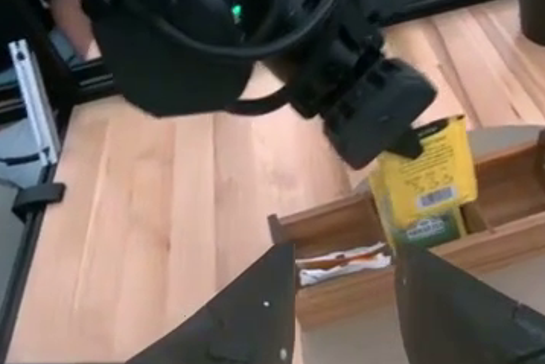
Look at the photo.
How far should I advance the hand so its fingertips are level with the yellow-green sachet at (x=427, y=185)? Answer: Estimated 24.2 centimeters.
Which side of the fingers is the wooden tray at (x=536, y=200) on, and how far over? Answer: 18.9 centimeters right, roughly.
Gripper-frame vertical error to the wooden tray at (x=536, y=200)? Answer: Move the gripper 10.9 centimeters down.
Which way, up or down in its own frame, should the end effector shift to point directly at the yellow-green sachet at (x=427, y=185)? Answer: It's down in the gripper's frame.
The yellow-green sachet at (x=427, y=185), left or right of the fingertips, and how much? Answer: For the yellow-green sachet at (x=427, y=185): 7.9 centimeters right.
